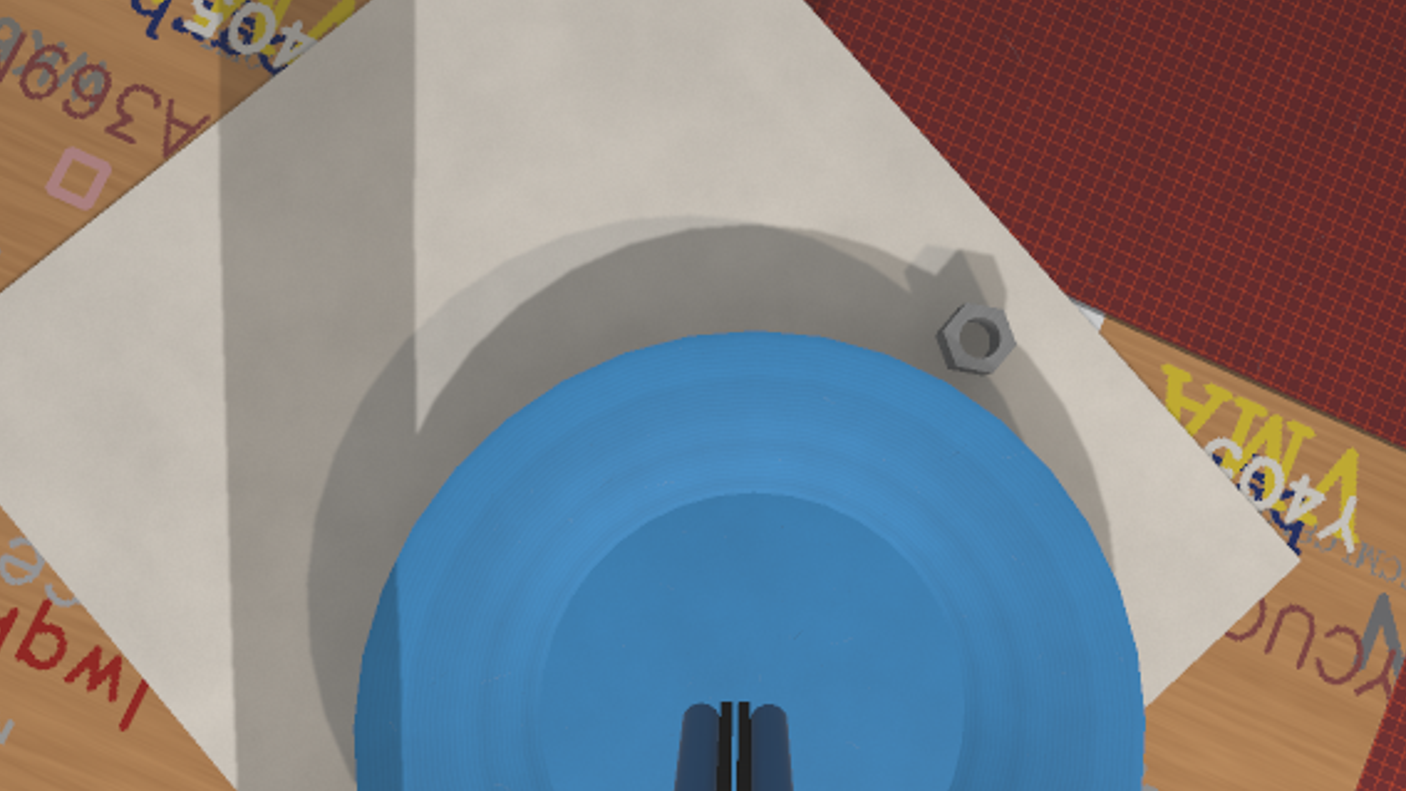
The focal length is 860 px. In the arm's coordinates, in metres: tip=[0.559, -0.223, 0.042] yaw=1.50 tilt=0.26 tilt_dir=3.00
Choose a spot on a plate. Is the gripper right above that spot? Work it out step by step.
Plate: pixel (757, 586)
Where the gripper would land: (730, 618)
Error right in the image ≈ 0.007 m
Error up in the image ≈ 0.010 m
Image right, in the arm's axes = (cos(yaw), sin(yaw)) = (cos(1.50), sin(1.50)) = (0.071, 0.997)
Image up, in the arm's axes = (-sin(yaw), cos(yaw)) = (-0.997, 0.071)
Move = error right * image right + error up * image up = 0.007 * (0.071, 0.997) + 0.010 * (-0.997, 0.071) = (-0.009, 0.008) m
New position = tip + move = (0.559, -0.223) + (-0.009, 0.008) = (0.550, -0.215) m
Length of the move = sqrt((-0.009)^2 + 0.008^2) = 0.012 m
Lined up (within 0.02 m)? 0.012 < 0.02, so yes
